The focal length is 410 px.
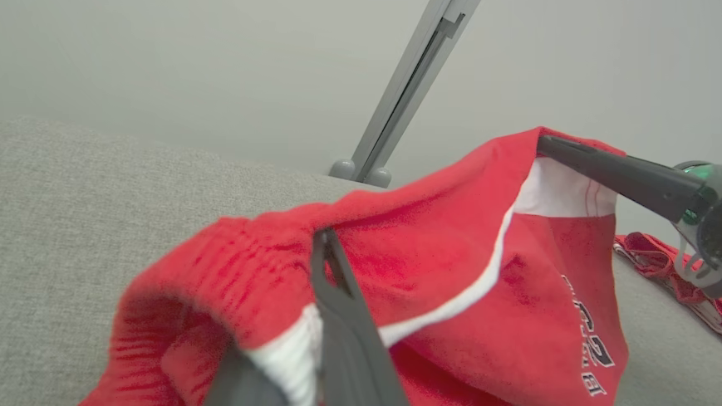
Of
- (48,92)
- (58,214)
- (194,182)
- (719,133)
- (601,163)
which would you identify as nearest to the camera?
(58,214)

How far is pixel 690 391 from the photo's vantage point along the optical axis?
0.308m

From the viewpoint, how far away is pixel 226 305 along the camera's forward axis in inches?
2.63

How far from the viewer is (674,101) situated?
78.2 centimetres

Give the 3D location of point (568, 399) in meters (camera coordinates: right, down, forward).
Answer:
(0.093, 0.089, 0.191)

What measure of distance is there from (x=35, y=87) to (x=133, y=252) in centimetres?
47.8

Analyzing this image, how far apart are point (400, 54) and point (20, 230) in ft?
1.735

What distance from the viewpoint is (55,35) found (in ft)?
1.549

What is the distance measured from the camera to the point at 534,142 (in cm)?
26.5

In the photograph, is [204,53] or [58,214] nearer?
[58,214]

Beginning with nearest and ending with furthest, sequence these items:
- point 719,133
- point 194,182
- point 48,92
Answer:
point 194,182 → point 48,92 → point 719,133

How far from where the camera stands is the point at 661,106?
78.2 cm

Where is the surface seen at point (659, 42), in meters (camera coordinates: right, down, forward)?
(0.476, -0.257, 0.696)

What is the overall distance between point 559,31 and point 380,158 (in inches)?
12.89

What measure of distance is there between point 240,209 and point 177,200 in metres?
0.041

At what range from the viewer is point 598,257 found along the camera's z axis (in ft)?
0.847

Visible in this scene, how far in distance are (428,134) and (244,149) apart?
306 millimetres

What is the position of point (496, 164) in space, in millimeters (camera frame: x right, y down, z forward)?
(73, -21, 233)

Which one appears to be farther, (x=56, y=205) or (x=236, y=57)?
(x=236, y=57)

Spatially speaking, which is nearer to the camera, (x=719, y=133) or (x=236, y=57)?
(x=236, y=57)

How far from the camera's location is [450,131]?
2.331ft

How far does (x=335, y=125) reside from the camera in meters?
0.648

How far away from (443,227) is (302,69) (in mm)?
471
